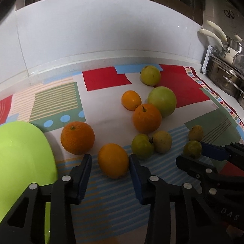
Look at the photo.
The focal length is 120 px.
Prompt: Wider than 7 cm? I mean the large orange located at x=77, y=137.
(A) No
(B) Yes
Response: A

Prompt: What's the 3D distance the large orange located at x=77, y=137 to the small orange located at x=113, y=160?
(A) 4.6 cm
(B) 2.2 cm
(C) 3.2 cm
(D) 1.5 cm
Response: A

